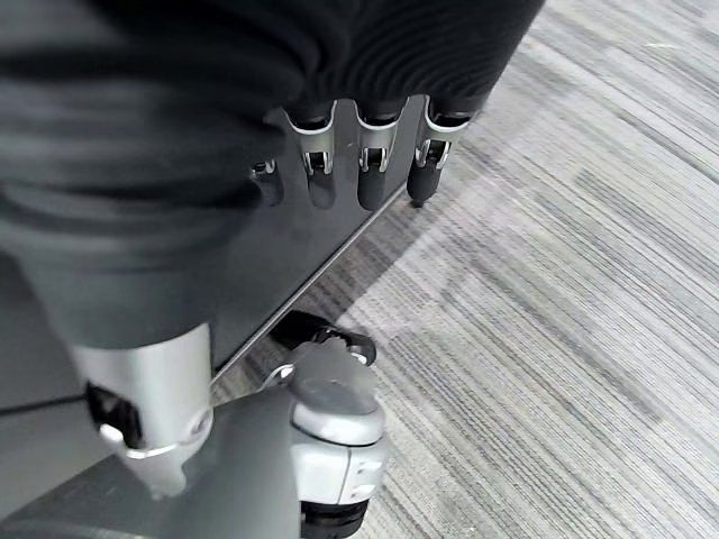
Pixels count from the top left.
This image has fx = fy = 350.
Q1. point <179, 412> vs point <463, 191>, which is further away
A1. point <463, 191>

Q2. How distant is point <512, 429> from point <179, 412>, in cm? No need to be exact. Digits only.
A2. 56

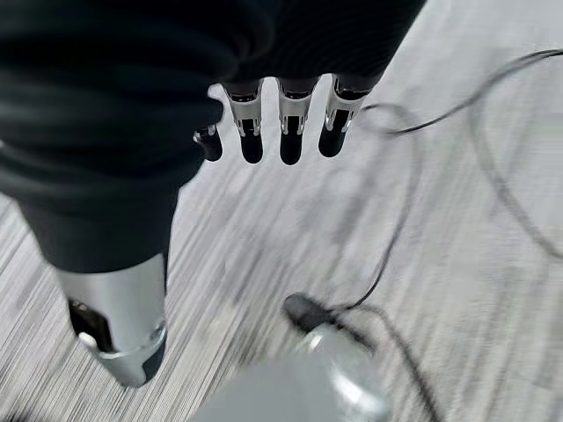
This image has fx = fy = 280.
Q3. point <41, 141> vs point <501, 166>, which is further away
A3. point <501, 166>

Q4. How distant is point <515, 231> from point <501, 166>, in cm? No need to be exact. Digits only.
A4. 14

